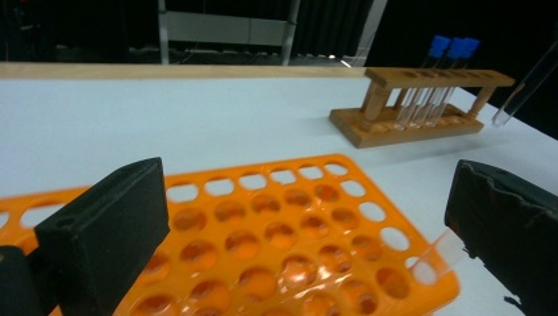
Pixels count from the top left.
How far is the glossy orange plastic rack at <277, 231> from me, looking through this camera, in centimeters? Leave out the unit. 16.4
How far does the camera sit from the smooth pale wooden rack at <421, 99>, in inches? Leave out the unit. 14.5
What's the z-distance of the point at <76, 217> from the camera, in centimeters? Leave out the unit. 5.6
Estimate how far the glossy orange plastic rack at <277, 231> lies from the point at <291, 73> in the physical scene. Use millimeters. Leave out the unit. 429
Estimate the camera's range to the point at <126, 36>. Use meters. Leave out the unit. 1.426
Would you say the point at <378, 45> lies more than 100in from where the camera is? no
